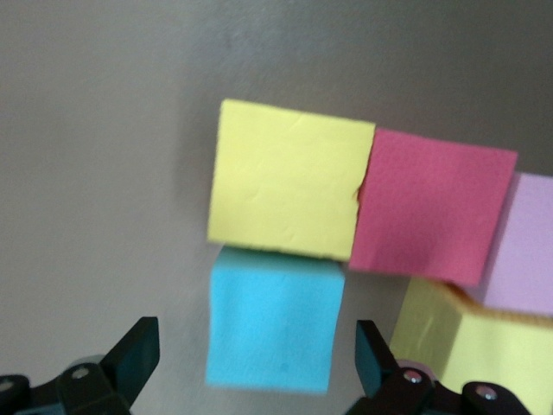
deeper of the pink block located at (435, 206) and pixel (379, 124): Pixel (379, 124)
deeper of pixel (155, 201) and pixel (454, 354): Pixel (155, 201)
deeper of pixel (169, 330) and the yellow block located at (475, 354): Pixel (169, 330)
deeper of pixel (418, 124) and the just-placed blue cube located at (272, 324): Pixel (418, 124)
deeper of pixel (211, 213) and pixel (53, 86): Pixel (53, 86)
